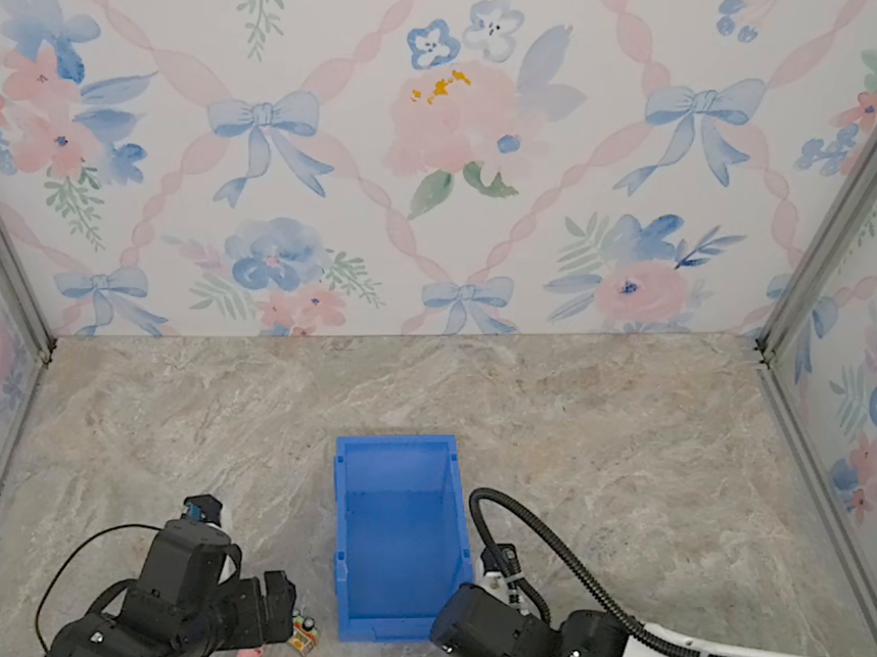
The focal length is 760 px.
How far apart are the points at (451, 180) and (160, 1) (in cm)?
41.9
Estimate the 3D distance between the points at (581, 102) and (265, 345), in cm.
57.8
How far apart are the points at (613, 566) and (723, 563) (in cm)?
14.1
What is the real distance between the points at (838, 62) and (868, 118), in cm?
10.2
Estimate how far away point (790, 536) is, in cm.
100.8
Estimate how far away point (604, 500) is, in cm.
104.7
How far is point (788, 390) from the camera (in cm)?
122.5
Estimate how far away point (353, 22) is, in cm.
88.9
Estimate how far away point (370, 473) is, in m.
1.089
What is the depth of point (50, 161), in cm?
101.5
